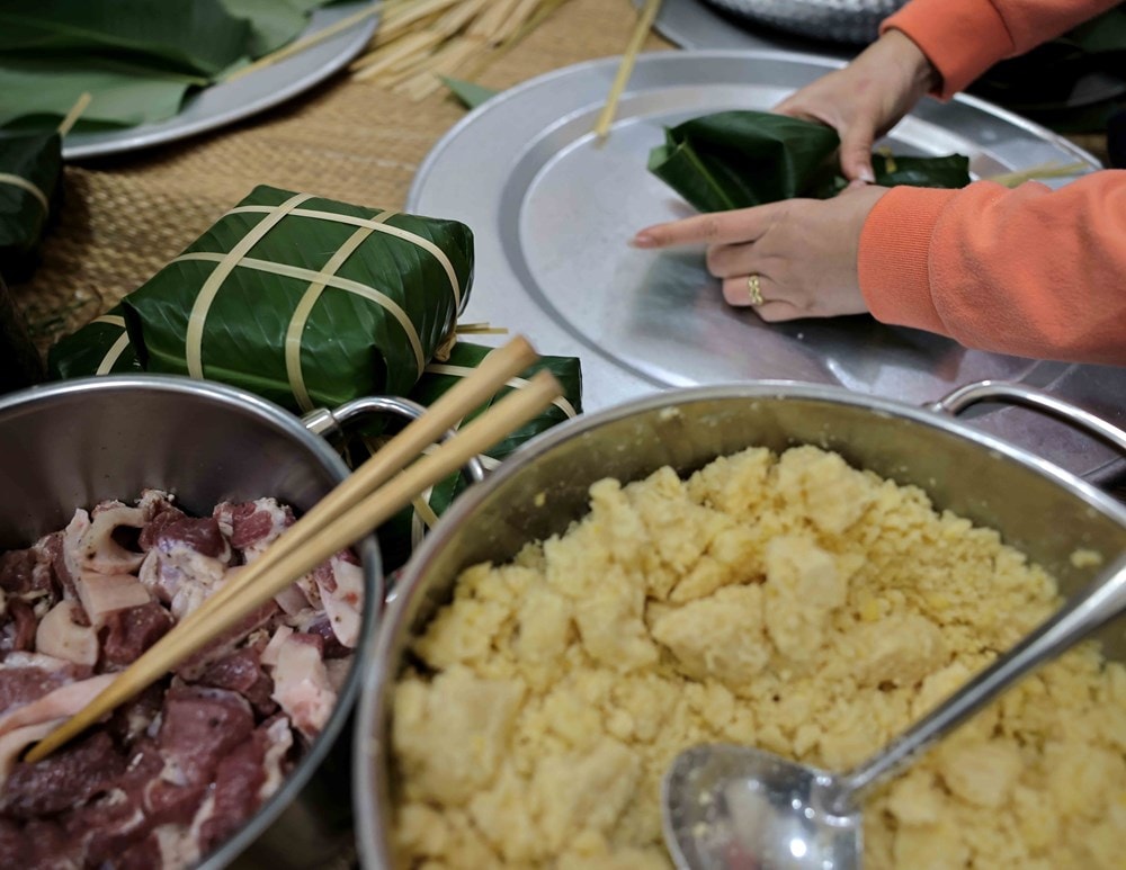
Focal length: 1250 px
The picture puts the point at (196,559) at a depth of 43.7 centimetres.
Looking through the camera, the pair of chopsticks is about 38.7 centimetres away.
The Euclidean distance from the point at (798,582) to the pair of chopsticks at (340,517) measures 14.7 centimetres.
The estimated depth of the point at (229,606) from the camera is 38.1 centimetres.
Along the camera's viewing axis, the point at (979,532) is 41.7 centimetres out.
